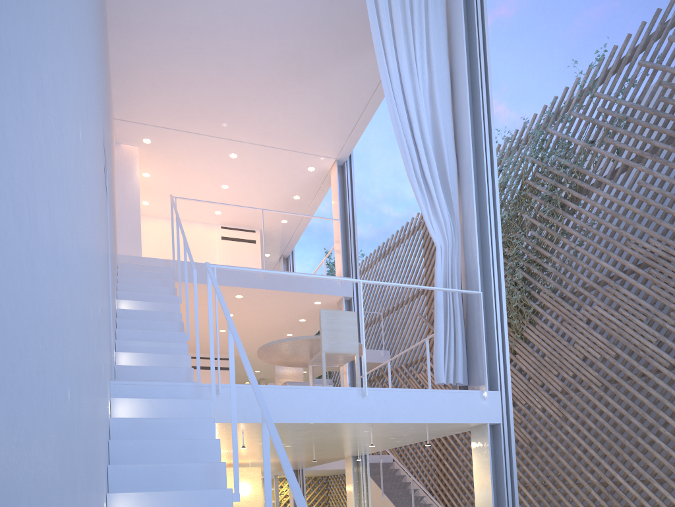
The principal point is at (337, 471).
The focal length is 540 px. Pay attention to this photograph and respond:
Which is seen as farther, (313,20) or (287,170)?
(287,170)

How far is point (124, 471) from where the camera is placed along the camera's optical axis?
5.58 feet

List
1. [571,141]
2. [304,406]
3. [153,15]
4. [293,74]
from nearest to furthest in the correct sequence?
[304,406]
[153,15]
[293,74]
[571,141]

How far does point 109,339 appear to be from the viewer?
2330 mm

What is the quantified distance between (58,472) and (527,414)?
15.3 ft

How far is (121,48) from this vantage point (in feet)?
11.0

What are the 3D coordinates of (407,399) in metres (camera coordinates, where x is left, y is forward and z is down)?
(-0.33, 2.57, -0.34)

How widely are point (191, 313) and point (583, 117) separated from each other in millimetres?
3526

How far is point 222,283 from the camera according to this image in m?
4.17

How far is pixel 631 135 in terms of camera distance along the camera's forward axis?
389cm

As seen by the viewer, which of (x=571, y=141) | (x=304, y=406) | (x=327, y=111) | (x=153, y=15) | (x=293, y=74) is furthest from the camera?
(x=571, y=141)

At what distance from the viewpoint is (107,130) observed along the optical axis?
2617 mm

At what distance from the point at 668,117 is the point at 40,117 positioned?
4.45 metres

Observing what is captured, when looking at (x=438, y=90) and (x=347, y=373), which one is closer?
(x=438, y=90)

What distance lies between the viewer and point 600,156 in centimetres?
418

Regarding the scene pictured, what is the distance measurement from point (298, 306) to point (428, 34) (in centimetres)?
219

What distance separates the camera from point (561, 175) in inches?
175

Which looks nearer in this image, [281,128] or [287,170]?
[281,128]

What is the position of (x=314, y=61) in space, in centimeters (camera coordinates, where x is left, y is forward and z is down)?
(15, 353, -267)

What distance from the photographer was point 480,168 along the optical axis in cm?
283

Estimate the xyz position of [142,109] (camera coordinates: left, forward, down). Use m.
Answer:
(1.40, 3.88, -2.59)

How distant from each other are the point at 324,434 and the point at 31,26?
234cm

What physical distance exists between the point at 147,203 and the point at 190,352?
1.50 m
